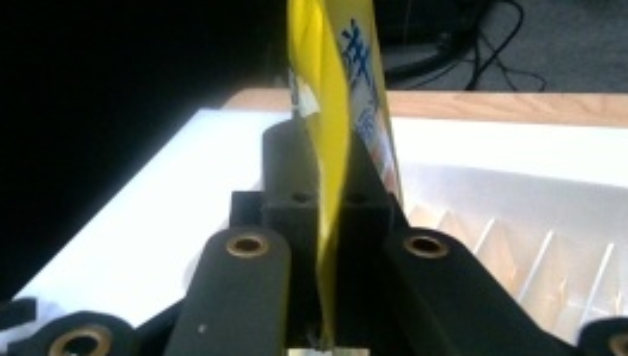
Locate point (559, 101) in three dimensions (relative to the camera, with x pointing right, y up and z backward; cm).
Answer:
(20.6, 6.6, -45.9)

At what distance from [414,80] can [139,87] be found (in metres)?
0.973

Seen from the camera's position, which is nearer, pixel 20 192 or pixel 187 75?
pixel 20 192

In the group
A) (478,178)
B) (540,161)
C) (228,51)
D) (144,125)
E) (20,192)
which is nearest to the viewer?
(478,178)

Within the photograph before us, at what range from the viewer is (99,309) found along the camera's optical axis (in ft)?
1.489

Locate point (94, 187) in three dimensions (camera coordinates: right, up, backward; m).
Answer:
(-0.520, -0.023, -1.180)

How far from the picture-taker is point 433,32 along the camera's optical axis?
192.2 cm

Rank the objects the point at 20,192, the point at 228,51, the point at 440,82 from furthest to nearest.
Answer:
the point at 440,82, the point at 228,51, the point at 20,192

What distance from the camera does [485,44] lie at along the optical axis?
181.9 cm

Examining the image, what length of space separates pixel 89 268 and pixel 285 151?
0.474m

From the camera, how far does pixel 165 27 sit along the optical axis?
130.6cm

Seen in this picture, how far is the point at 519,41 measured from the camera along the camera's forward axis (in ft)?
5.742

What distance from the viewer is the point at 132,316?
1.419 feet

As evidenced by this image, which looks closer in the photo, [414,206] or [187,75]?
[414,206]

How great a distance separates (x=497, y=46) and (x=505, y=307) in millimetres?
1863

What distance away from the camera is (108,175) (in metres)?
1.208

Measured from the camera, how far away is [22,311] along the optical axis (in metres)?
0.429

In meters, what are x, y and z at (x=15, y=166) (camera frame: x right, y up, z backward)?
(-0.631, 0.024, -1.031)

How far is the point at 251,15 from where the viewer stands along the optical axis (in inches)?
59.24

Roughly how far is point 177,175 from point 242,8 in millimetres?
1045

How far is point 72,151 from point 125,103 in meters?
0.180

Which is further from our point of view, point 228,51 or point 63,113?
point 228,51

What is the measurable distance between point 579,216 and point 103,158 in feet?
3.700
